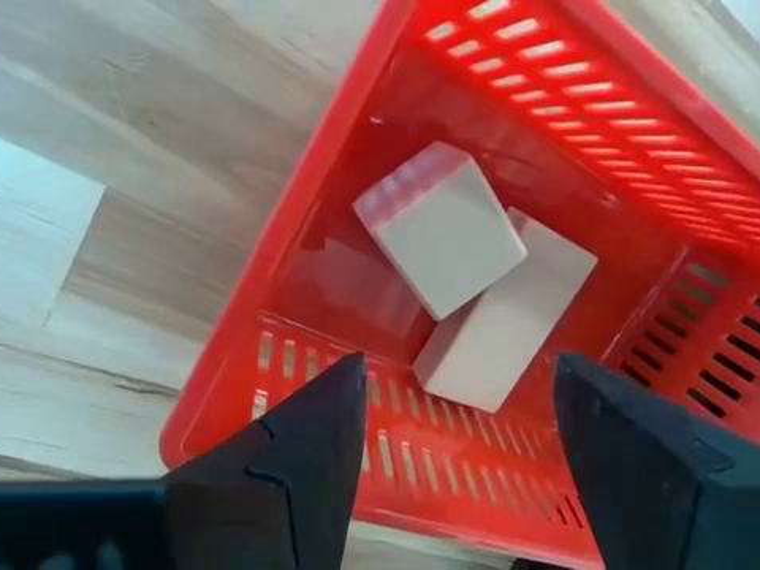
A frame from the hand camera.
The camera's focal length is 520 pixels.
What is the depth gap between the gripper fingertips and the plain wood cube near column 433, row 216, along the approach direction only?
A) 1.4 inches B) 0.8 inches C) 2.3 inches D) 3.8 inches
B
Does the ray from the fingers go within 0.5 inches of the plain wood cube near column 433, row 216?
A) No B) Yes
A
